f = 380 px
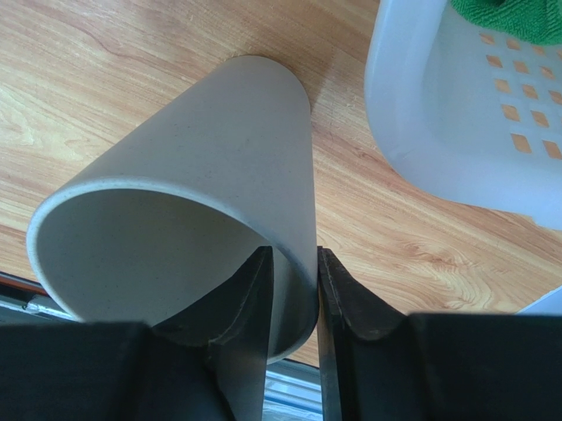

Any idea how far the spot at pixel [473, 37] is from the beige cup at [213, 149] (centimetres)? 11cm
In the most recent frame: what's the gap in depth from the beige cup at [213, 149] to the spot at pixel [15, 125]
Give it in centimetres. 13cm
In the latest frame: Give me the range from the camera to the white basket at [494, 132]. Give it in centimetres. 11cm
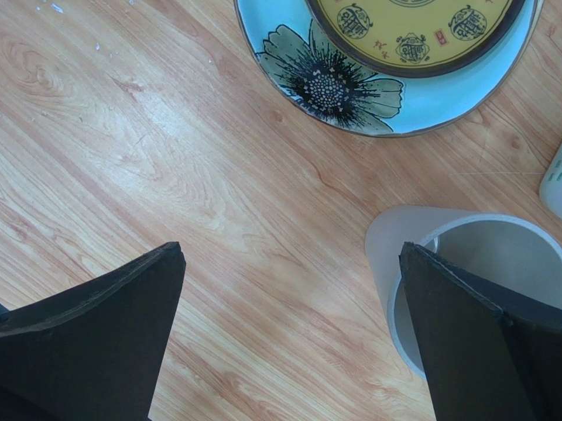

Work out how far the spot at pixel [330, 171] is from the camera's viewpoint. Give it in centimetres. 29cm
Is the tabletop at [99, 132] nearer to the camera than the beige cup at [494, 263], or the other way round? the beige cup
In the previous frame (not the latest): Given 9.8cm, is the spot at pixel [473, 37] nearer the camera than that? nope
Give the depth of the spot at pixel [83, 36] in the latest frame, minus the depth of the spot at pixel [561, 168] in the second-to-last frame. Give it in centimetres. 17cm
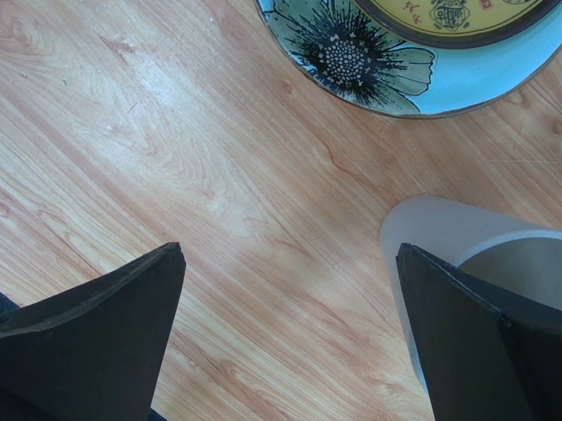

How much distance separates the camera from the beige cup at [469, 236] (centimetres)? 14cm
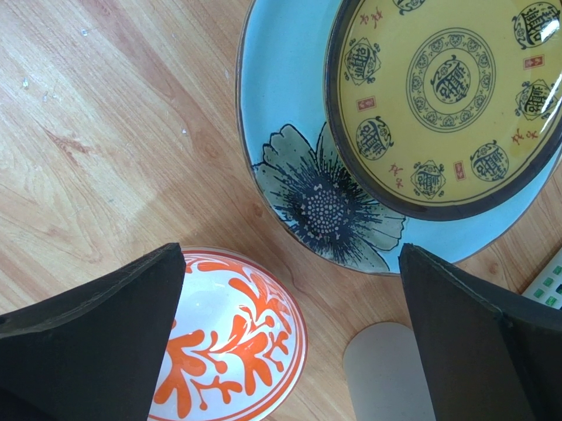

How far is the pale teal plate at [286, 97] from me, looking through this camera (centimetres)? 19cm
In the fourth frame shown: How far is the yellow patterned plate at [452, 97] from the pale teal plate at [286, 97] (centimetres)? 9cm
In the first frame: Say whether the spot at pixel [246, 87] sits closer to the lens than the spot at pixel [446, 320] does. nope
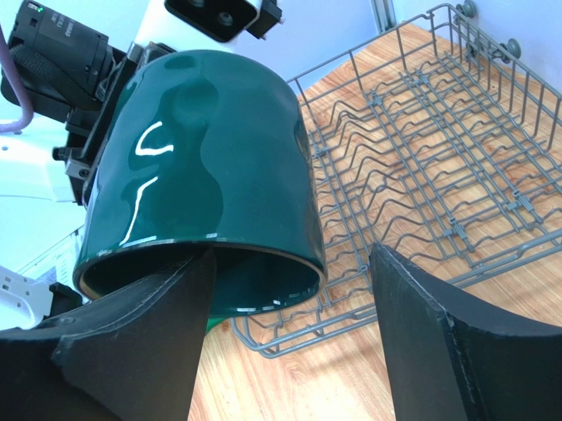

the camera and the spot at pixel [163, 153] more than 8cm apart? yep
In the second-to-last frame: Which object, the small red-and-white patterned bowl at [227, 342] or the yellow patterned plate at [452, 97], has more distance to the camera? the small red-and-white patterned bowl
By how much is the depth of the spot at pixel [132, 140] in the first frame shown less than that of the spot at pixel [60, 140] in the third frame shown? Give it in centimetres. 15cm
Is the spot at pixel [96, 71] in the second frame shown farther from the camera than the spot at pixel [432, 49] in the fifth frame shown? nope
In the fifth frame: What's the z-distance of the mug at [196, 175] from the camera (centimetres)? 12cm
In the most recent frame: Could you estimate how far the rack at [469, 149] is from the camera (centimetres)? 53cm
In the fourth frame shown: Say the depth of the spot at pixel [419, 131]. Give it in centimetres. 21cm
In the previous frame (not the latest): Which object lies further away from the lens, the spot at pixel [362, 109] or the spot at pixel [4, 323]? the spot at pixel [362, 109]
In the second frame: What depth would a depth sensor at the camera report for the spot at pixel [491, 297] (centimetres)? 9cm
